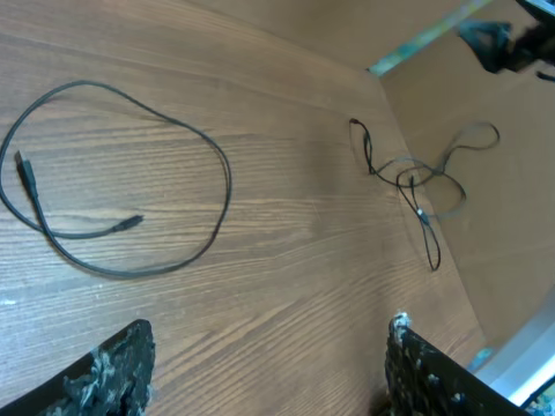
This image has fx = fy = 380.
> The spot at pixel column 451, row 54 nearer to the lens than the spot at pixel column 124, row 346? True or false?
false
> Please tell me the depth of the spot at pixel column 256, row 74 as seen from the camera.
Estimated at 707 mm.
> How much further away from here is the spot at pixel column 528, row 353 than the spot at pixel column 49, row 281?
The spot at pixel column 528, row 353 is 69 mm farther back.
